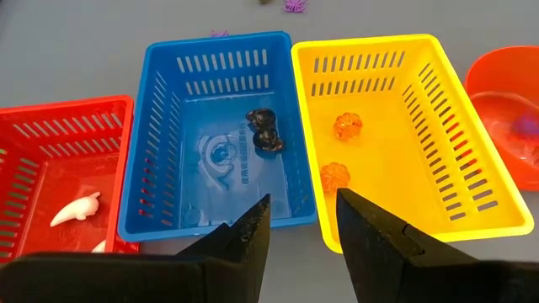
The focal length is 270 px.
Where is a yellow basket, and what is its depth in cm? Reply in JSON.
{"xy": [422, 160], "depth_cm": 21.8}
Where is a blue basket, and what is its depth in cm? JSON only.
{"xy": [199, 176], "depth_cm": 22.0}
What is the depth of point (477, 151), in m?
0.17
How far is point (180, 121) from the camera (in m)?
0.24
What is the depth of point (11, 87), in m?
0.27
